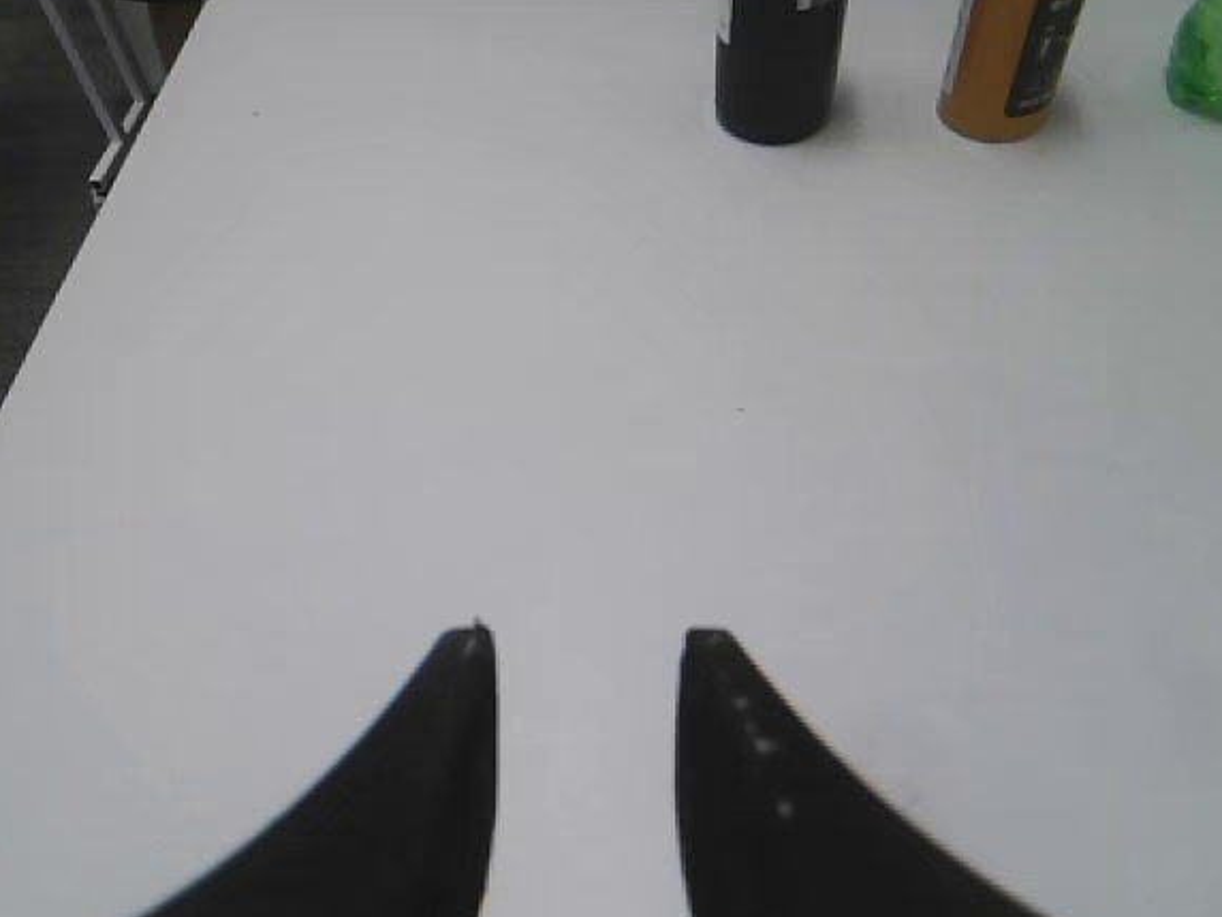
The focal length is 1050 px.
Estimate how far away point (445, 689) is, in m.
0.101
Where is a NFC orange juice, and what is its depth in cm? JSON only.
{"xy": [1024, 43], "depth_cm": 47.3}
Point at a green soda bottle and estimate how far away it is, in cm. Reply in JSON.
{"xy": [1212, 56], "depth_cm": 49.9}
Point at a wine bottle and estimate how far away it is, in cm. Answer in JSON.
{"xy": [785, 43], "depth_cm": 48.4}
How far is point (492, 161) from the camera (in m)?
0.531
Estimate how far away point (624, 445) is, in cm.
40.8
